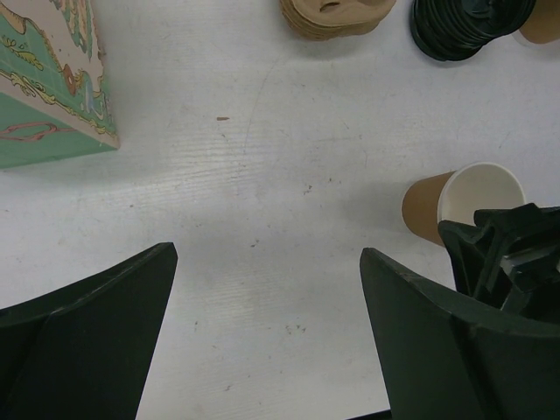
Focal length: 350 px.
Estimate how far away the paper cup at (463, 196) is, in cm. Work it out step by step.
Actual span ≈ 10.6 cm
Edge pixels: (407, 225), (511, 172)
Span in pixels = √((511 − 407)² + (225 − 172)²) = 117 px
Distance from the camera = focal length × actual span ÷ span in pixels = 350 × 10.6 ÷ 117 = 31.7 cm
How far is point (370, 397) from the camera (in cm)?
39.3
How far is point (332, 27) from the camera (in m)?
0.288
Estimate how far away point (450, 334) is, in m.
0.072
